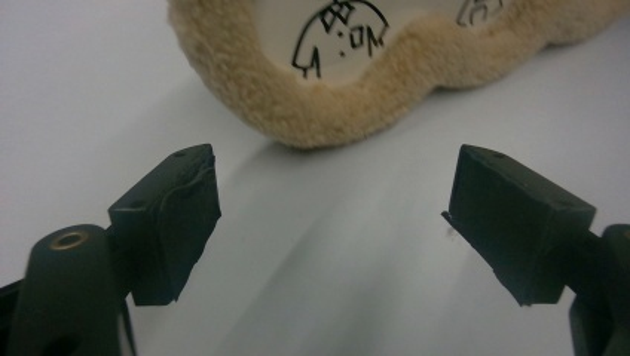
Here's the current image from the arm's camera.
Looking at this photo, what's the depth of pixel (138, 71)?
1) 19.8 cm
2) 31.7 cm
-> 1) 19.8 cm
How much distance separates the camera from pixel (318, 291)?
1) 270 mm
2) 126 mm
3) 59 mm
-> 2) 126 mm
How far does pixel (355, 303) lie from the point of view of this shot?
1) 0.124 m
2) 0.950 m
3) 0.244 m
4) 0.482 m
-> 1) 0.124 m
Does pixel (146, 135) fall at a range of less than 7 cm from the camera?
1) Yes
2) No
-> 2) No
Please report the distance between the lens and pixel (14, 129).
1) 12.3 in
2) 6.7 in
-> 2) 6.7 in
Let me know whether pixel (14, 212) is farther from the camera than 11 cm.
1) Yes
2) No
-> 1) Yes
